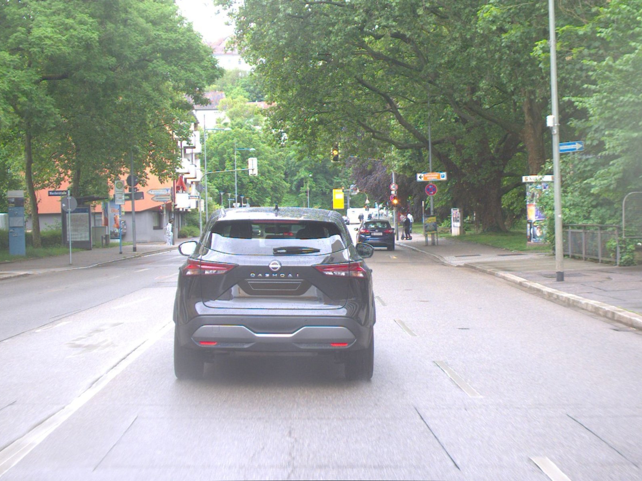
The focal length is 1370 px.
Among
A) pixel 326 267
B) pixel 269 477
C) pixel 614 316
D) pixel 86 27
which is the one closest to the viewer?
pixel 269 477

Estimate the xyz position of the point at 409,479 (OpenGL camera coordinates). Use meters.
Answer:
(0.51, -1.38, -7.95)

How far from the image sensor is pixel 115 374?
1297 cm

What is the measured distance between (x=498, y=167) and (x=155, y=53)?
949 inches

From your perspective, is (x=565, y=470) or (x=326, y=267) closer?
(x=565, y=470)

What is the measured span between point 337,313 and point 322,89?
185 ft

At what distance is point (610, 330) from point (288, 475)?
1142 cm

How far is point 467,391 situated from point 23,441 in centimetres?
433

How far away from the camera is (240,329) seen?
11.4 meters

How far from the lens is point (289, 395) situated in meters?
11.5

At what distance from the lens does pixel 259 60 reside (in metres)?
77.0

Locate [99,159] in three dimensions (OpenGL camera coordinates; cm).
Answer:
(-1189, 434, -7394)

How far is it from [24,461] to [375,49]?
60.2m

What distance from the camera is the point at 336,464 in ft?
27.3

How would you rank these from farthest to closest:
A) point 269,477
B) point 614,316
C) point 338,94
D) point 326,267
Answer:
point 338,94 → point 614,316 → point 326,267 → point 269,477

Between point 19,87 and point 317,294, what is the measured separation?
34.5 m

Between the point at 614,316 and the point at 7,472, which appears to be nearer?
the point at 7,472

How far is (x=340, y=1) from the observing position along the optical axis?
186 feet

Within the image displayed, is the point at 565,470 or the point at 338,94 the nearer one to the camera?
the point at 565,470

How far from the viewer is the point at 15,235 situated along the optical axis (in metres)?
63.3

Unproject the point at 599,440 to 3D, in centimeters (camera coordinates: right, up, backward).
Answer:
(189, -135, -934)

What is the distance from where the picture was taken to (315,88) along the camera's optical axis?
66718mm

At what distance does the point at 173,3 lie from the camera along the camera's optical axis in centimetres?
5042
